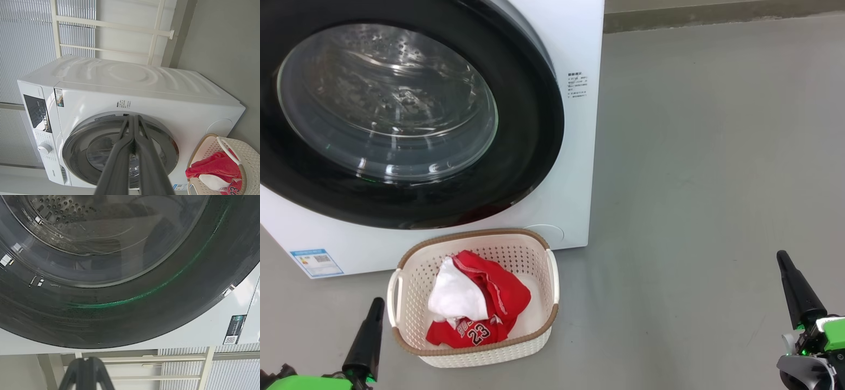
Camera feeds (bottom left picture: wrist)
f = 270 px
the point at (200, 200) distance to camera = 40 centimetres
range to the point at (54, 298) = 44 centimetres
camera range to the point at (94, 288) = 45 centimetres
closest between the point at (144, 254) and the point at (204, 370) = The point at (144, 254)
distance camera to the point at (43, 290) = 44 centimetres
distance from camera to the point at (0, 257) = 41 centimetres
